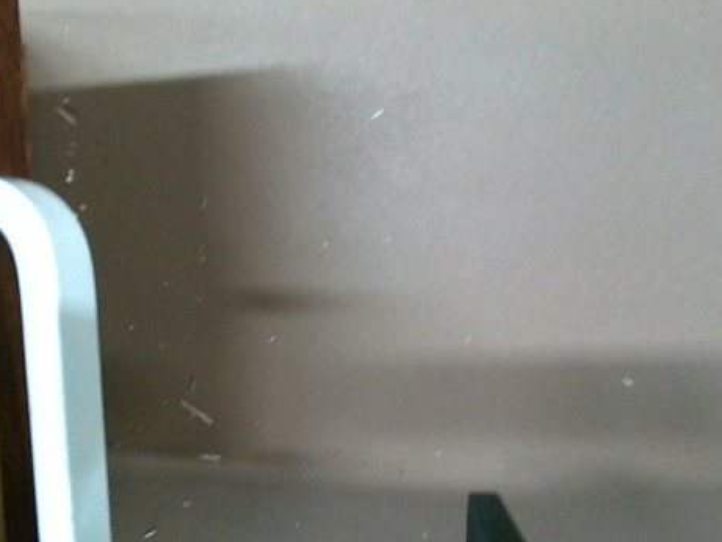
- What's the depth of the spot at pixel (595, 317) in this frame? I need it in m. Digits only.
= 0.239
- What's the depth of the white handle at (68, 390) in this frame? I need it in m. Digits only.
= 0.104
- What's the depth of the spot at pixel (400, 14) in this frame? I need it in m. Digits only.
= 0.245
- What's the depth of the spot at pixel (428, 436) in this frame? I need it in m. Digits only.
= 0.253
